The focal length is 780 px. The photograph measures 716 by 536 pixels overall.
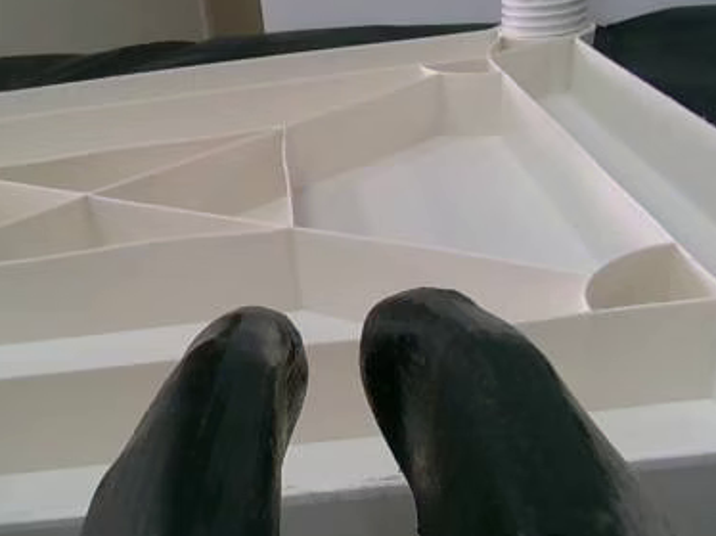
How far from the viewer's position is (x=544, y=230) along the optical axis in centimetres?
29.1

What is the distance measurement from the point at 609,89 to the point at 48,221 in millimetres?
240

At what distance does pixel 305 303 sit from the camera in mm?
245

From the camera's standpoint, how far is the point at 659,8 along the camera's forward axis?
51.3 cm

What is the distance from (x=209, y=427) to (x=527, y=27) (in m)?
0.389

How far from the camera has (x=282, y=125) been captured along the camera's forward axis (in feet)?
1.115

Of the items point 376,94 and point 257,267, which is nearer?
point 257,267

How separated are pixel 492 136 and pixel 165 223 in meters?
0.159

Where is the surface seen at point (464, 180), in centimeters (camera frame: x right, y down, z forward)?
(4.3, -3.6, 32.5)

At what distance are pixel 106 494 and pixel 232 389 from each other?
0.57 inches

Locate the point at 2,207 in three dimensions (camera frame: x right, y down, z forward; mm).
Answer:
(-145, -25, 302)

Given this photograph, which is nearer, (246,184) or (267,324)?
(267,324)

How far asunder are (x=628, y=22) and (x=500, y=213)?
0.911 ft

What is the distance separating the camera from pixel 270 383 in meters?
0.075

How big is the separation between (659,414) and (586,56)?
0.234 meters

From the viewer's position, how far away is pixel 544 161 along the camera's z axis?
32.1cm

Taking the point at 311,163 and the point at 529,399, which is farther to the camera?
the point at 311,163

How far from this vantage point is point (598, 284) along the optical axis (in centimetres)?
21.9

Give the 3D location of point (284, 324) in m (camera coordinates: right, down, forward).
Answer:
(-0.009, 0.007, 0.091)

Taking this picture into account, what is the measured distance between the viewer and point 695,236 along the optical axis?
256 mm

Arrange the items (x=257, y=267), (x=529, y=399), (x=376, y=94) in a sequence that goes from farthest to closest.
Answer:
(x=376, y=94) → (x=257, y=267) → (x=529, y=399)

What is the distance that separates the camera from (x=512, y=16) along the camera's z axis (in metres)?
0.423

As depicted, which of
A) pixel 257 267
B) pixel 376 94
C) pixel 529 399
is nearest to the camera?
pixel 529 399
